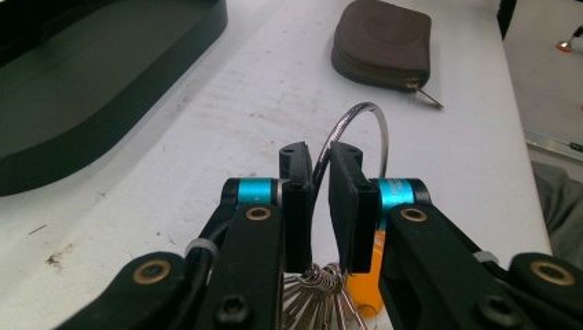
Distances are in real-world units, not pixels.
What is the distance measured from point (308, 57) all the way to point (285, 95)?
0.204 ft

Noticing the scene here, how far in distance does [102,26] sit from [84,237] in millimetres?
226

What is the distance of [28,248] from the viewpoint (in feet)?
0.51

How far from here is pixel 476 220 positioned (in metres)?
0.18

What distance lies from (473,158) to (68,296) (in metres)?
0.26

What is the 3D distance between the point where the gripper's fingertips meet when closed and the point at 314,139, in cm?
10.7

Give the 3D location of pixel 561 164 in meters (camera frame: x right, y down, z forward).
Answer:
(0.980, 0.002, 1.067)

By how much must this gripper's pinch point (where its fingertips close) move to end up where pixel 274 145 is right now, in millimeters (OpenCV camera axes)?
(-22, -20, 98)

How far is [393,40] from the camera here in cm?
25.8

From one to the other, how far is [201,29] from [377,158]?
0.19 meters

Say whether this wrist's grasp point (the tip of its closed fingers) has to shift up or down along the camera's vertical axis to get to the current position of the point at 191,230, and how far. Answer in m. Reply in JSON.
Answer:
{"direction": "down", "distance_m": 0.031}

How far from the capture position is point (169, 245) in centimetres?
16.0

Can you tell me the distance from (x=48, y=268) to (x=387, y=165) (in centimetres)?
20.4

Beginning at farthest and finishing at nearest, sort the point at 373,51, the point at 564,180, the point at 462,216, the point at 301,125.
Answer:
the point at 564,180
the point at 373,51
the point at 301,125
the point at 462,216

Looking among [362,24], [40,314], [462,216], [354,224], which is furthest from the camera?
[362,24]

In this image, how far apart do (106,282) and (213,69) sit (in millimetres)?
182

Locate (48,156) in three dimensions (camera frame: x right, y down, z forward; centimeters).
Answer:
(-13.7, -0.4, 16.7)

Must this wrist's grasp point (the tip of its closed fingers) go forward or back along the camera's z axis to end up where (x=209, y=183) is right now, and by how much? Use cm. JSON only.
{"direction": "forward", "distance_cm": 7.5}

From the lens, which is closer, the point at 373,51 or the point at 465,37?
the point at 373,51

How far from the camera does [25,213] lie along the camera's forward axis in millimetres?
166

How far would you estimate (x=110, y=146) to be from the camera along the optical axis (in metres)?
0.20

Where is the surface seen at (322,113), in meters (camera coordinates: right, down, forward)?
(0.025, -0.039, 0.234)

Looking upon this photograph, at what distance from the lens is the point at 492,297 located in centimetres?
4.7

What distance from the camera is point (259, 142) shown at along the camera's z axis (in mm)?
211

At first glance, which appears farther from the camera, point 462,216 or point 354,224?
point 462,216

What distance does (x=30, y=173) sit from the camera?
16.7 cm

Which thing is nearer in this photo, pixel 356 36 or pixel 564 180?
pixel 356 36
